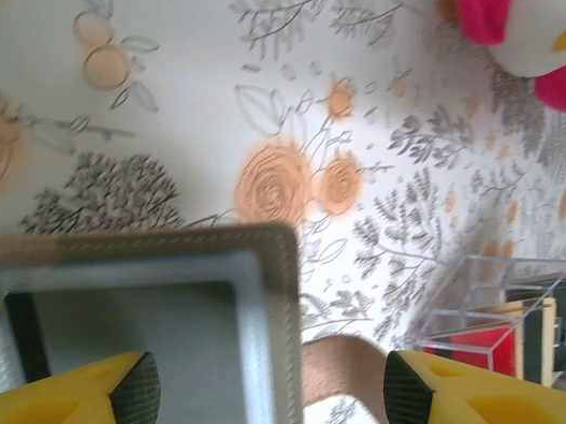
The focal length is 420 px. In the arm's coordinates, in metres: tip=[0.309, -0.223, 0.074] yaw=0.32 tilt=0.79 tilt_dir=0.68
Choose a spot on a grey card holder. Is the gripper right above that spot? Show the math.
Grey card holder: pixel (17, 310)
Where the gripper would land: (243, 354)
Gap right in the picture ≈ -0.039 m
Gap up in the picture ≈ 0.012 m
Picture right, in the arm's axes = (cos(yaw), sin(yaw)) = (cos(0.32), sin(0.32)) = (0.949, 0.315)
Picture up, in the arm's axes = (-sin(yaw), cos(yaw)) = (-0.315, 0.949)
Move = gap right × picture right + gap up × picture up = -0.039 × (0.949, 0.315) + 0.012 × (-0.315, 0.949) = (-0.041, -0.001) m
Target = tip + move = (0.309, -0.223) + (-0.041, -0.001) = (0.268, -0.224) m
Length of the move = √((-0.041)² + (-0.001)²) = 0.041 m
Lined up (within 0.02 m)? 0.041 ≥ 0.02, so no
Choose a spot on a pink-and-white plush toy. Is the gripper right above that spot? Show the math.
Pink-and-white plush toy: pixel (533, 10)
Where the gripper would land: (243, 354)
Gap right in the picture ≈ 0.184 m
Gap up in the picture ≈ 0.108 m
Picture right, in the arm's axes = (cos(yaw), sin(yaw)) = (cos(0.32), sin(0.32)) = (0.949, 0.315)
Picture up, in the arm's axes = (-sin(yaw), cos(yaw)) = (-0.315, 0.949)
Move = gap right × picture right + gap up × picture up = 0.184 × (0.949, 0.315) + 0.108 × (-0.315, 0.949) = (0.141, 0.160) m
Target = tip + move = (0.309, -0.223) + (0.141, 0.160) = (0.450, -0.063) m
Length of the move = √(0.141² + 0.160²) = 0.213 m
Lined up (within 0.02 m)? 0.213 ≥ 0.02, so no
